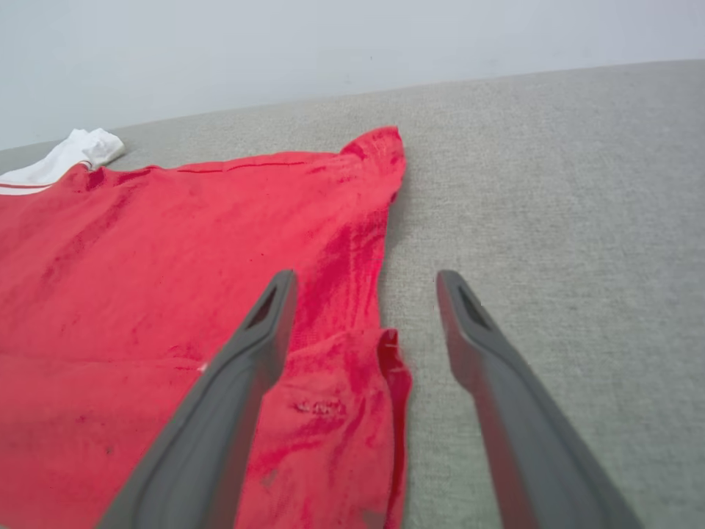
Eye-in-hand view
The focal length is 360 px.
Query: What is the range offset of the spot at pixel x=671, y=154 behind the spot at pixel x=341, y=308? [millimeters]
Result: 34 millimetres
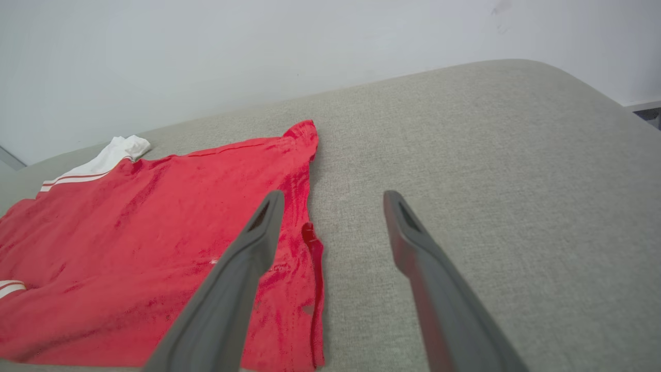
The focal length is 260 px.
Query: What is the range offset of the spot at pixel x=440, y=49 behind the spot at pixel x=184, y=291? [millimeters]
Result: 347 millimetres
